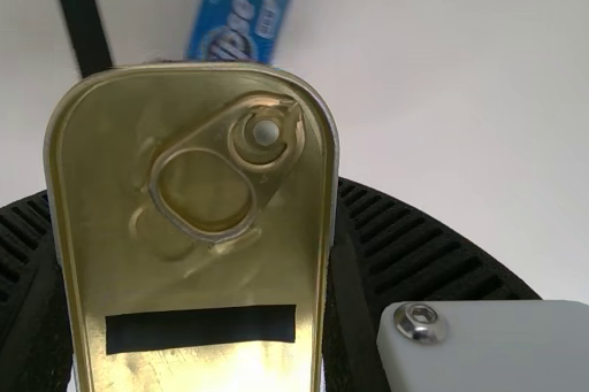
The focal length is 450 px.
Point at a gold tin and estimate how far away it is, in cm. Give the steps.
Location: (193, 171)
Endpoints: (58, 249), (328, 249)
Apparent size = 328 - 58 = 270 px
Actual size ≈ 5.2 cm
Distance = focal length × actual size / apparent size = 450 × 5.2 / 270 = 8.7 cm
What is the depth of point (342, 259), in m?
0.085
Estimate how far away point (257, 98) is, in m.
0.083
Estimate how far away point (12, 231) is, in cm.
9.3
